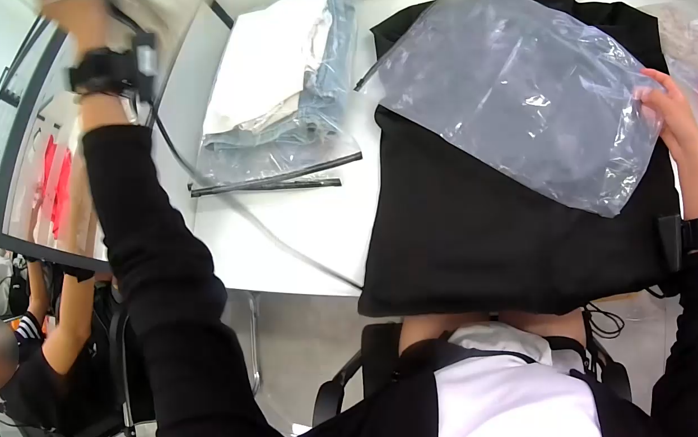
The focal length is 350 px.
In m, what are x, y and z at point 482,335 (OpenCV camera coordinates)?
(0.181, 0.166, 0.436)

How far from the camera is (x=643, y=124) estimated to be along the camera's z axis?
27.5cm

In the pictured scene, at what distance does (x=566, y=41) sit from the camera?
32.6 centimetres

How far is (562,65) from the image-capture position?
33.1 cm

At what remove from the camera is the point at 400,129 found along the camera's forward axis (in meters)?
0.420

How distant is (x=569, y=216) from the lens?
33.5 cm

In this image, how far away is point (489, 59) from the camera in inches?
14.90

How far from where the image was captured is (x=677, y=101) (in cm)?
23.8

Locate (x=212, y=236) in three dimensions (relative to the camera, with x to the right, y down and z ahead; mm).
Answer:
(-217, 30, 514)

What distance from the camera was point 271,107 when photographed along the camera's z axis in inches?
16.78

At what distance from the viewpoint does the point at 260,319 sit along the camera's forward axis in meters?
1.197

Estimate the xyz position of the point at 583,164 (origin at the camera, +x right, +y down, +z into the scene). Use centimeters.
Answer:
(25.9, -5.9, 31.5)

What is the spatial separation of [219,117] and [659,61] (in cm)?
63.3
